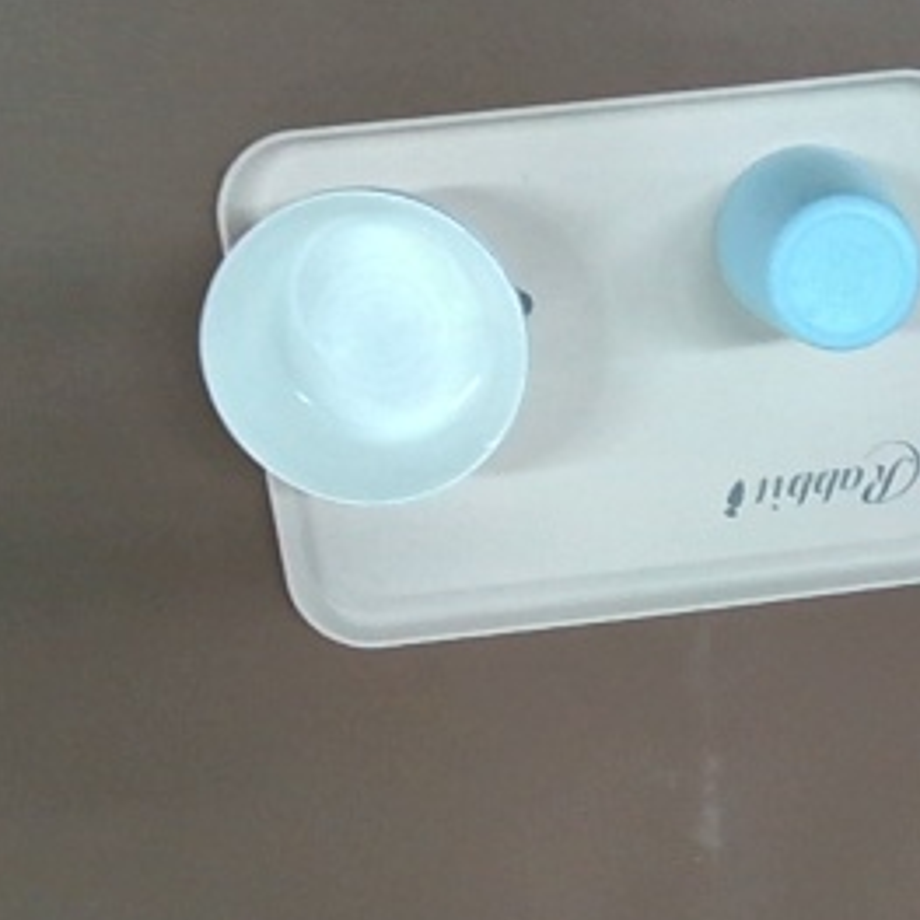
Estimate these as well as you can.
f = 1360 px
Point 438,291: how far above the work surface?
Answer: 0.8 inches
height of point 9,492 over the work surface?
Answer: 0.0 inches
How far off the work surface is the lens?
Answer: 21.8 inches
